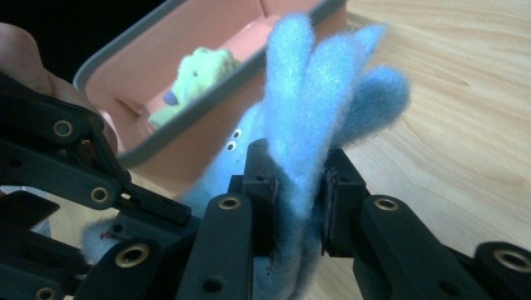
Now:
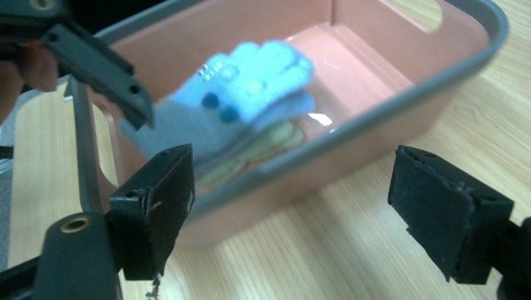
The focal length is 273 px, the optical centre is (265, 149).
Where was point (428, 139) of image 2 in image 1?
hidden
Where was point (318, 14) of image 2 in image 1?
[252, 12]
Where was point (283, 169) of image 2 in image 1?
[216, 97]
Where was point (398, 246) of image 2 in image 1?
hidden
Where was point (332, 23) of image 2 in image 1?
[266, 15]
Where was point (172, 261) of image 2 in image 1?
hidden
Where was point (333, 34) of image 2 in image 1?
[268, 23]
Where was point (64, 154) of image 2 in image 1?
hidden
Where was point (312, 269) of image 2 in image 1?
hidden
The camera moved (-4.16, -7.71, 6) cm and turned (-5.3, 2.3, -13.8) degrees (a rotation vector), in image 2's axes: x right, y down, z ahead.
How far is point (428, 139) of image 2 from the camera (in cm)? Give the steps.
In image 1: hidden, so can't triangulate
Estimated depth ≈ 22.3 cm
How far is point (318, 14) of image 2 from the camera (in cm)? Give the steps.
In image 1: (252, 12)
Lens distortion: small
Without the rotation = (252, 12) rotated by (5.3, -2.3, 13.8) degrees = (278, -22)
Parallax in x = 278 − 318 = -40 px
Pixels from centre = 278 − 265 = 13 px
Depth = (focal length × move right − pixels from centre × move ahead) ÷ parallax = (273 × (-4.16) − 13 × 6) ÷ (-40) = (-1135.68 − 78) ÷ (-40) = -1213.68 ÷ (-40) = 30.3 cm
